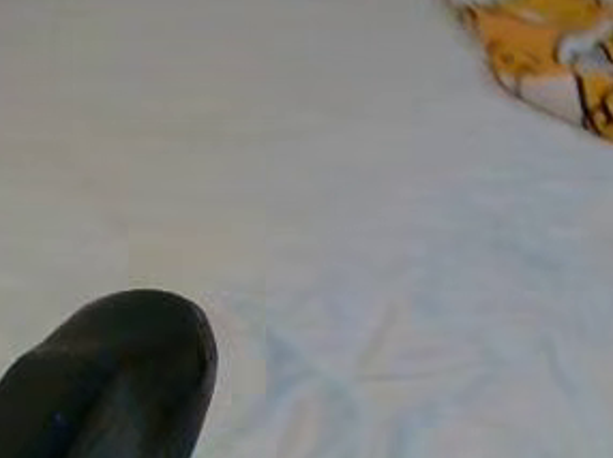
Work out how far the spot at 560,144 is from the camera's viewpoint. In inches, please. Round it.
25 inches
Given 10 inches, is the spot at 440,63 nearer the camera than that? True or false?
false
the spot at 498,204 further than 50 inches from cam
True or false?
false
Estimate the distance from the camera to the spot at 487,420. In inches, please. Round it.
15 inches
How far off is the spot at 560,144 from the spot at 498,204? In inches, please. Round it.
4 inches
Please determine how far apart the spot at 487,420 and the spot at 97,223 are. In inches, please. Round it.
12 inches
